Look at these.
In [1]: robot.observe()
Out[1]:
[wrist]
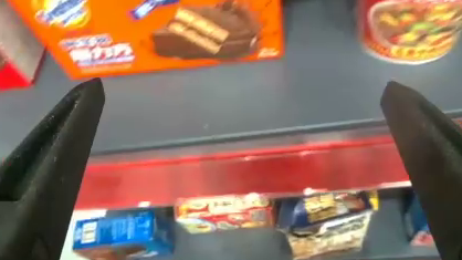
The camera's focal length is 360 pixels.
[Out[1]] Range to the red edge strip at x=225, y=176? 237 mm
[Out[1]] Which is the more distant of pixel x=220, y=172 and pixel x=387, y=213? Pixel x=387, y=213
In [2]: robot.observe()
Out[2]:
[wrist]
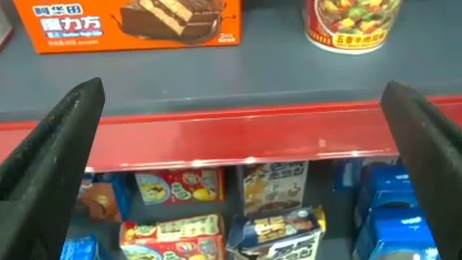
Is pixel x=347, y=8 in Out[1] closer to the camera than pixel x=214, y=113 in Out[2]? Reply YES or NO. NO
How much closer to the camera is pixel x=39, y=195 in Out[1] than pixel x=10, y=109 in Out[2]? 162 mm
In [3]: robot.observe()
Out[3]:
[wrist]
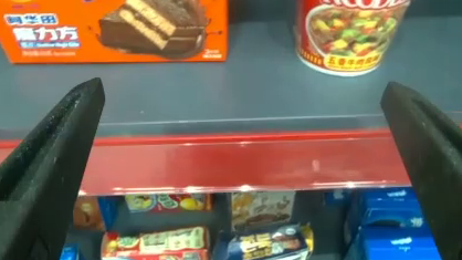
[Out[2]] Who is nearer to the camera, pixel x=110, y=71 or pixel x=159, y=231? Pixel x=110, y=71
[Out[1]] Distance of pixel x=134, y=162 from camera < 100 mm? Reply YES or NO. NO
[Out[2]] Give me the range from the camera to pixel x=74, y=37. 271 mm
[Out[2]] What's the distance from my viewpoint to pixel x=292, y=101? 245 mm
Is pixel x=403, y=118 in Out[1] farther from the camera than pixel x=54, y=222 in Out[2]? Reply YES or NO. YES
